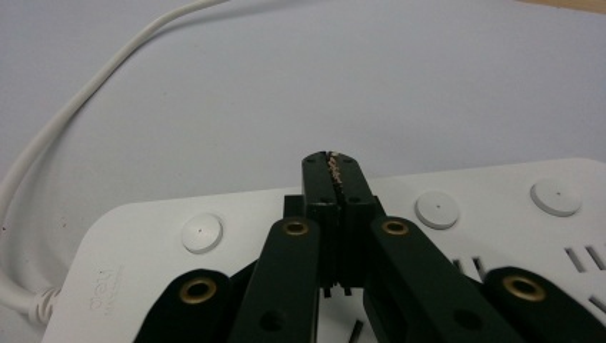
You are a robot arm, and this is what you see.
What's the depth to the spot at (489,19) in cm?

I'd say 24 cm.

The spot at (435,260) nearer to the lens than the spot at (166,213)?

yes

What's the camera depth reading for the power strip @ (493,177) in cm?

11 cm from the camera.

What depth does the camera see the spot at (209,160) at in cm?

17 cm.

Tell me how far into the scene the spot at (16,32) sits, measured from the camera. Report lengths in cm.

Estimated at 29 cm.

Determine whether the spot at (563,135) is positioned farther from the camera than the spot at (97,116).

no

